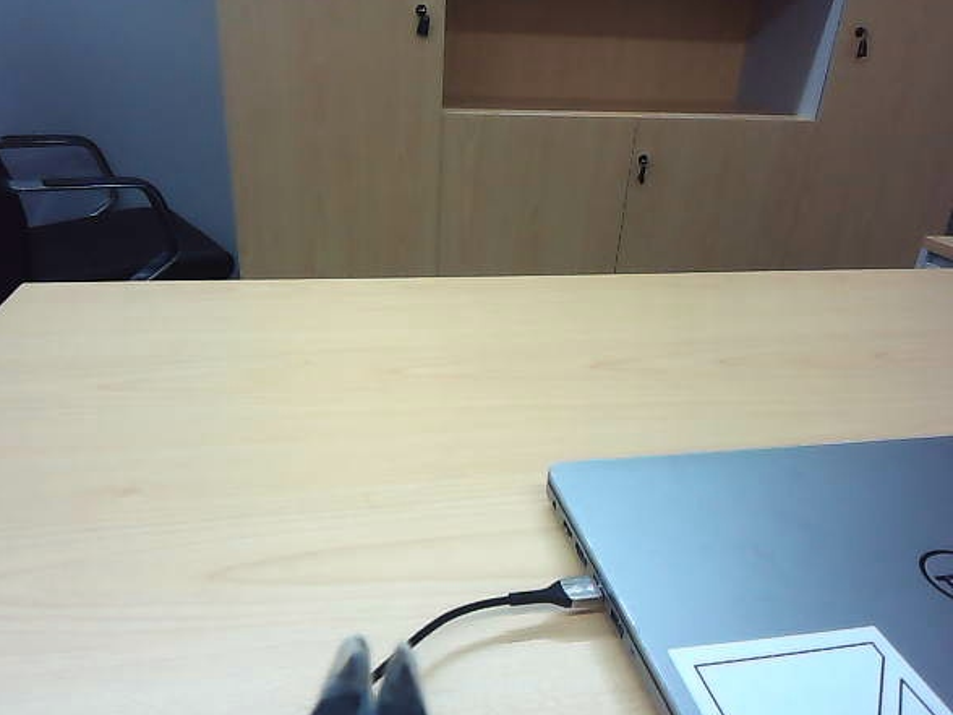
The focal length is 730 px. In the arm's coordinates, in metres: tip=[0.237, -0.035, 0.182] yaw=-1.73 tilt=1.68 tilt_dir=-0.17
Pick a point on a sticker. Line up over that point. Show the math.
Sticker: pixel (825, 701)
Going straight down, the gripper lands: below the picture
Error right in the picture ~ 0.146 m
Error up in the picture ~ 0.129 m
Picture right, in the arm's axes = (cos(yaw), sin(yaw)) = (cos(-1.73), sin(-1.73)) = (-0.159, -0.987)
Picture up, in the arm's axes = (-sin(yaw), cos(yaw)) = (0.987, -0.159)
Move = error right * picture right + error up * picture up = 0.146 * (-0.159, -0.987) + 0.129 * (0.987, -0.159) = (0.104, -0.165) m
New position = tip + move = (0.237, -0.035) + (0.104, -0.165) = (0.341, -0.200) m
Length of the move = sqrt(0.104**2 + (-0.165)**2) = 0.195 m
Lined up before moving (within 0.02 m)? 0.195 >= 0.02, so no
